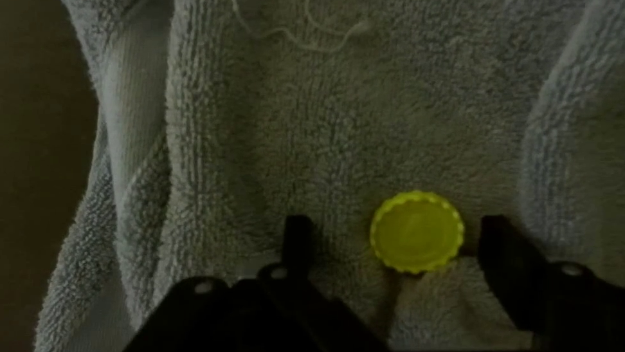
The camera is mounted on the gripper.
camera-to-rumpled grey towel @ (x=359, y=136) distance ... 0.15 meters
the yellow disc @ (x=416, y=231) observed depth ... 0.15 meters
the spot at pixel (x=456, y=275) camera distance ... 0.16 meters
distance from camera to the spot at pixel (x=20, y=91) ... 0.20 meters
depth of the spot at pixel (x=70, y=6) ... 0.15 meters
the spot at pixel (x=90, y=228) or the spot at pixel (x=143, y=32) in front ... The spot at pixel (x=143, y=32)
